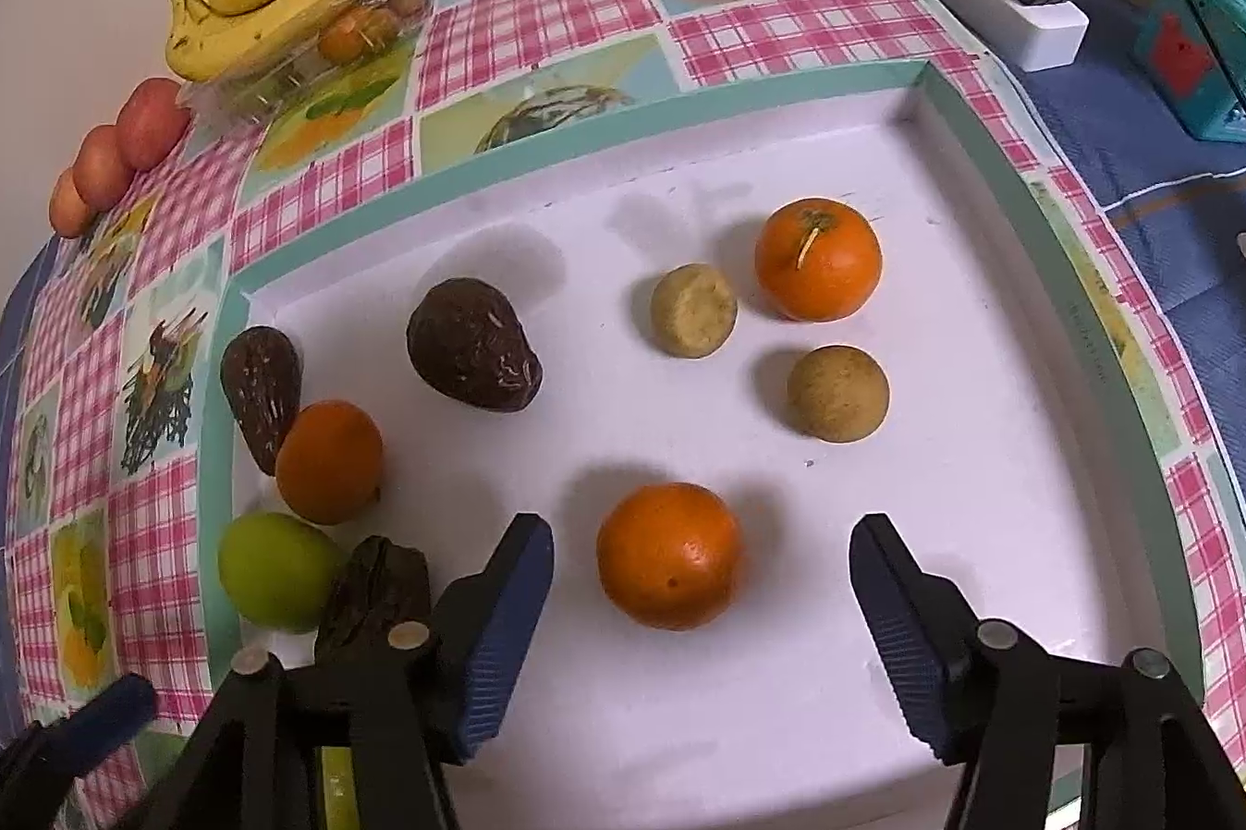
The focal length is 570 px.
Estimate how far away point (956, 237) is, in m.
0.177
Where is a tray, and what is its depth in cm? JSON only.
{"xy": [733, 767], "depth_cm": 12.8}
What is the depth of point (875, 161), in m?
0.192
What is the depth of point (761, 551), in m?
0.149
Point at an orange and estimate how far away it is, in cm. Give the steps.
Location: (671, 542)
Opposite edges: (597, 556), (740, 556)
Apparent size = 740 - 597 = 143 px
Physical size ≈ 3.3 cm
Depth = focal length × physical size / apparent size = 570 × 3.3 / 143 = 13.2 cm
